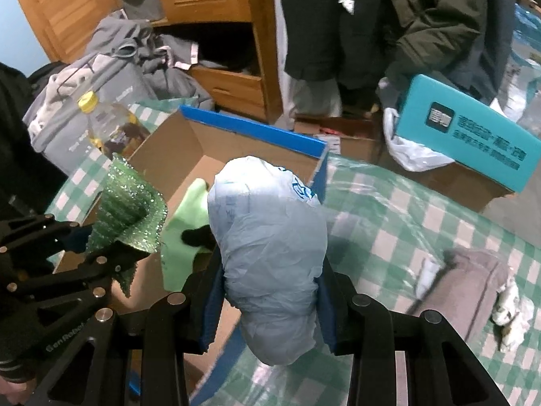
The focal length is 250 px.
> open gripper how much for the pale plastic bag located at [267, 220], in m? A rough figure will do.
0.04 meters.
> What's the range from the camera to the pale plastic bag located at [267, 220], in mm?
92 millimeters.
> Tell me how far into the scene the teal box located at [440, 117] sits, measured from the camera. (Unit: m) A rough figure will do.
0.36 meters.
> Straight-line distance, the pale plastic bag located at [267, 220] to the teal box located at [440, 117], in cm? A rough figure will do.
45 centimeters.
